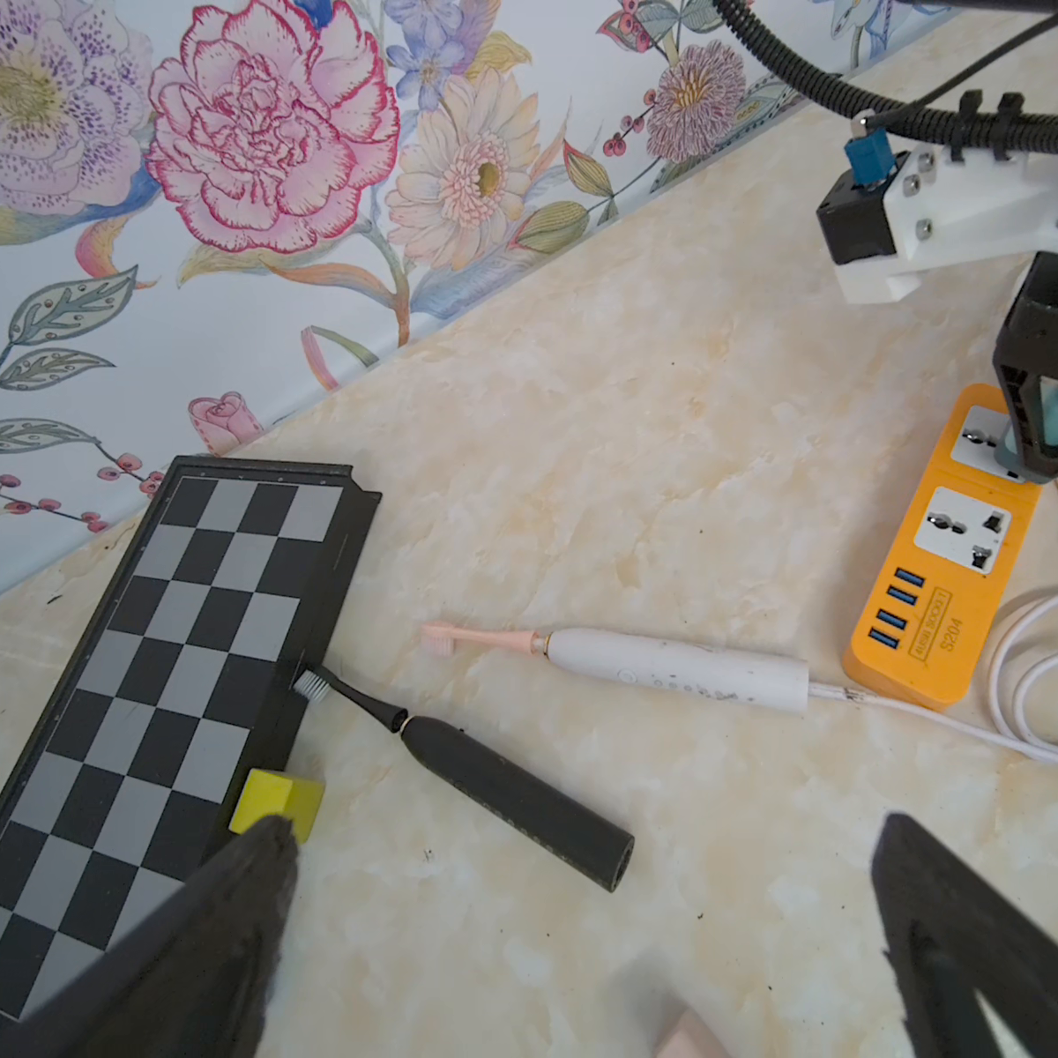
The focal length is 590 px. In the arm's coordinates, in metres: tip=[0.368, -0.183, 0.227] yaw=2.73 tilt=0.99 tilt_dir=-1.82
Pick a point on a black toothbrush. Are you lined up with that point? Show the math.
Black toothbrush: pixel (509, 795)
Spot straight below the gripper: (700, 860)
Offset right in the image: about -0.089 m
Offset up in the image: about 0.027 m
Image right, in the arm's axes = (cos(yaw), sin(yaw)) = (cos(2.73), sin(2.73)) = (-0.916, 0.400)
Image up, in the arm's axes = (-sin(yaw), cos(yaw)) = (-0.400, -0.916)
Move = offset right * image right + offset up * image up = -0.089 * (-0.916, 0.400) + 0.027 * (-0.400, -0.916) = (0.071, -0.060) m
Target = tip + move = (0.368, -0.183) + (0.071, -0.060) = (0.439, -0.243) m
Length of the move = sqrt(0.071^2 + (-0.060)^2) = 0.093 m
Lined up (within 0.02 m)? 0.093 >= 0.02, so no
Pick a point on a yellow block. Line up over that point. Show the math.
Yellow block: pixel (275, 795)
Spot straight below the gripper: (700, 860)
Offset right in the image: about -0.217 m
Offset up in the image: about 0.030 m
Image right, in the arm's axes = (cos(yaw), sin(yaw)) = (cos(2.73), sin(2.73)) = (-0.916, 0.400)
Image up, in the arm's axes = (-sin(yaw), cos(yaw)) = (-0.400, -0.916)
Move = offset right * image right + offset up * image up = -0.217 * (-0.916, 0.400) + 0.030 * (-0.400, -0.916) = (0.187, -0.114) m
Target = tip + move = (0.368, -0.183) + (0.187, -0.114) = (0.555, -0.297) m
Length of the move = sqrt(0.187^2 + (-0.114)^2) = 0.219 m
Lined up already (within 0.02 m)? 0.219 >= 0.02, so no
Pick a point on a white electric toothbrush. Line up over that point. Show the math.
White electric toothbrush: pixel (672, 672)
Spot straight below the gripper: (700, 860)
Offset right in the image: about -0.006 m
Offset up in the image: about 0.079 m
Image right, in the arm's axes = (cos(yaw), sin(yaw)) = (cos(2.73), sin(2.73)) = (-0.916, 0.400)
Image up, in the arm's axes = (-sin(yaw), cos(yaw)) = (-0.400, -0.916)
Move = offset right * image right + offset up * image up = -0.006 * (-0.916, 0.400) + 0.079 * (-0.400, -0.916) = (-0.026, -0.075) m
Target = tip + move = (0.368, -0.183) + (-0.026, -0.075) = (0.342, -0.258) m
Length of the move = sqrt((-0.026)^2 + (-0.075)^2) = 0.079 m
Lined up already (within 0.02 m)? 0.079 >= 0.02, so no
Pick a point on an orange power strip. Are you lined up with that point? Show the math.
Orange power strip: pixel (941, 557)
Spot straight below the gripper: (700, 860)
Offset right in the image: about 0.126 m
Offset up in the image: about 0.117 m
Image right, in the arm's axes = (cos(yaw), sin(yaw)) = (cos(2.73), sin(2.73)) = (-0.916, 0.400)
Image up, in the arm's axes = (-sin(yaw), cos(yaw)) = (-0.400, -0.916)
Move = offset right * image right + offset up * image up = 0.126 * (-0.916, 0.400) + 0.117 * (-0.400, -0.916) = (-0.162, -0.057) m
Target = tip + move = (0.368, -0.183) + (-0.162, -0.057) = (0.206, -0.240) m
Length of the move = sqrt((-0.162)^2 + (-0.057)^2) = 0.172 m
Lined up (within 0.02 m)? 0.172 >= 0.02, so no
